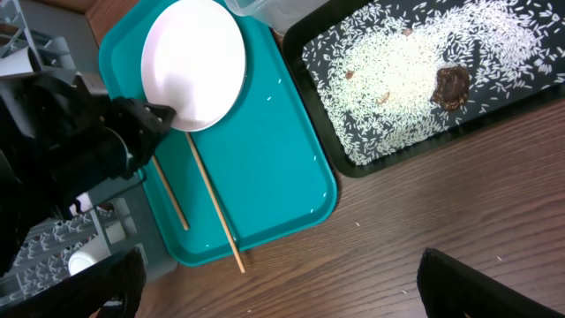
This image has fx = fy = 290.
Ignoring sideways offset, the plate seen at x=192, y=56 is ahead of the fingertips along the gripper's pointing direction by 37.2 cm.
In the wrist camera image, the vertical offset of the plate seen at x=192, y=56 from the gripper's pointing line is 3.1 cm up.
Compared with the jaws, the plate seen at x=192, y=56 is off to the left.
